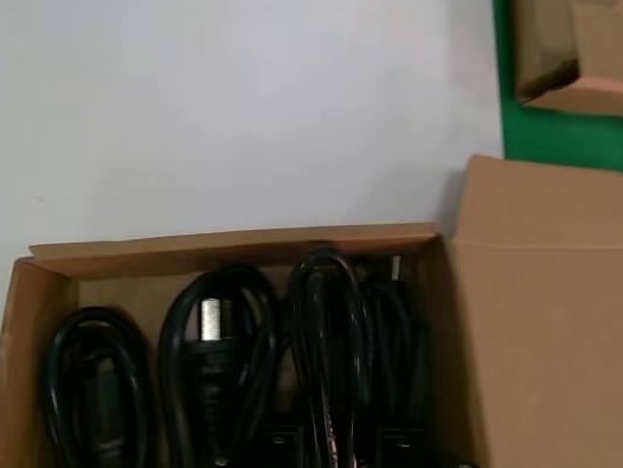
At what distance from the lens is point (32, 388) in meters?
0.199

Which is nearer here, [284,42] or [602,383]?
[602,383]

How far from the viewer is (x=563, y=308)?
24.8 cm

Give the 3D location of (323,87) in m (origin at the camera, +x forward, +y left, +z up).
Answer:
(0.283, -0.008, 0.089)

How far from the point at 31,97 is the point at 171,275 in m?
0.132

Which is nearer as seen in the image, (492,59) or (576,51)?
(576,51)

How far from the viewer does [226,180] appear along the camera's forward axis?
262 millimetres

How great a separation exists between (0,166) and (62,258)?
0.092 m

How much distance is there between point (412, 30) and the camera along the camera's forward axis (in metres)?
0.301

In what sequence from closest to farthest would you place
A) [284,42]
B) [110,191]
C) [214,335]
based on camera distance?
[214,335] → [110,191] → [284,42]

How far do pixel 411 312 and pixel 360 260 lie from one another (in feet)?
0.126

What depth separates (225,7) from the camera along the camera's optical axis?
11.30 inches

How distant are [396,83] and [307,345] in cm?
17.9

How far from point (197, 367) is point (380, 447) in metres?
0.107

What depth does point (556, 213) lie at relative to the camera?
0.259 m

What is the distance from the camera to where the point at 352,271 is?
20.1 centimetres

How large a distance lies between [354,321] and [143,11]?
8.89 inches

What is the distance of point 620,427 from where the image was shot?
241 millimetres

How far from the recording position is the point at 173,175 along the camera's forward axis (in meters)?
0.260

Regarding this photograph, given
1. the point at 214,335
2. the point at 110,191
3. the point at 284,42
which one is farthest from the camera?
the point at 284,42

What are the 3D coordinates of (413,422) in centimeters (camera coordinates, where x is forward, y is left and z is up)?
(20.5, -4.5, -8.4)

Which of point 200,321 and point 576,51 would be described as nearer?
point 200,321

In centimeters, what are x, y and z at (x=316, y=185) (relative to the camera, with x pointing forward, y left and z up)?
(26.7, -0.3, 2.8)
